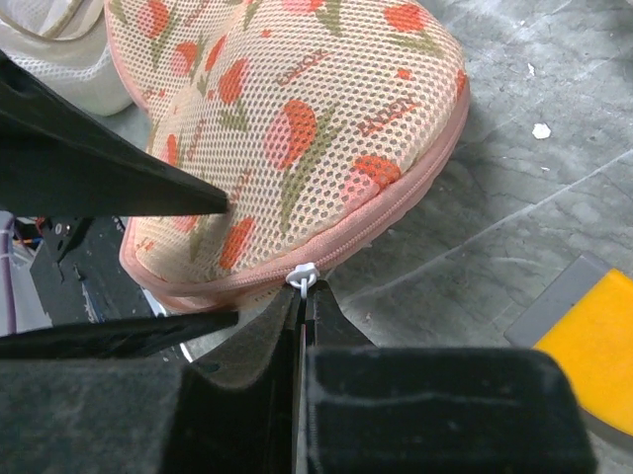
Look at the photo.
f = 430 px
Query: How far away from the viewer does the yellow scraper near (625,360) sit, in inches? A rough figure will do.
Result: About 5in.
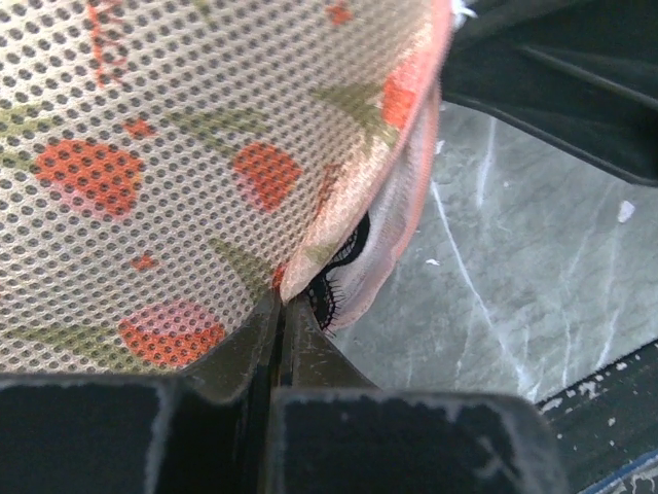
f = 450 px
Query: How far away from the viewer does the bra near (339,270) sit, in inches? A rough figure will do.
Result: About 6in.
